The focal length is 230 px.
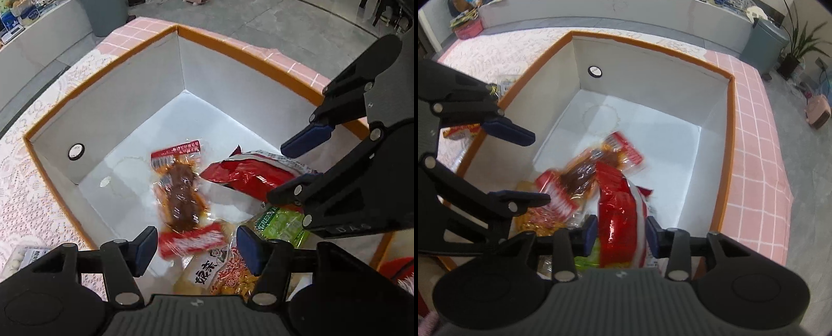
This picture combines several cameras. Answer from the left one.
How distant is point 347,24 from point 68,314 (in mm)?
1935

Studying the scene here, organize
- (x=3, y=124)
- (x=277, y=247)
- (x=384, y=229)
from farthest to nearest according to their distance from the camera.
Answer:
(x=3, y=124), (x=277, y=247), (x=384, y=229)

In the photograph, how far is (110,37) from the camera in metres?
0.413

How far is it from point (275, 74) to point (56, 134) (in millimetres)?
226

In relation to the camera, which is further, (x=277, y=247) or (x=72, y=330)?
(x=277, y=247)

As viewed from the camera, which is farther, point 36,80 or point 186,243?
point 36,80

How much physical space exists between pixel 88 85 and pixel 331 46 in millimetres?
1352

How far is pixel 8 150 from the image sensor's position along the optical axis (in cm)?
28.4

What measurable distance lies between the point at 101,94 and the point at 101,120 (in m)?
0.034

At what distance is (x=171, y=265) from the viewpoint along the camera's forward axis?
203 mm

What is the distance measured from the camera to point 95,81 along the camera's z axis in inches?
8.04

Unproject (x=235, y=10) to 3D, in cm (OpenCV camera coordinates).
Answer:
(19.1, -100.4, 123.7)

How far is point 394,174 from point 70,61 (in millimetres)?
1450

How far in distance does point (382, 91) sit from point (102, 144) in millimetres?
275

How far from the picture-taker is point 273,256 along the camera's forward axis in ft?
0.275

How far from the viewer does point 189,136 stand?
0.899 ft

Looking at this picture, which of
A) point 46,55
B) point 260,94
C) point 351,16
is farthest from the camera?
point 351,16

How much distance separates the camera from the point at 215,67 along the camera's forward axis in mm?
253

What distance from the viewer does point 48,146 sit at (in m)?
0.202

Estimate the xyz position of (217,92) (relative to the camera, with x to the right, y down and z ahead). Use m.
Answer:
(0.013, -0.095, 0.283)

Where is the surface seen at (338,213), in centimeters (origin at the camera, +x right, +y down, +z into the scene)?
(6.4, 2.1, 9.9)

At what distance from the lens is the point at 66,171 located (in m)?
0.241

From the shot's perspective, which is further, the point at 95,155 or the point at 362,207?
the point at 95,155
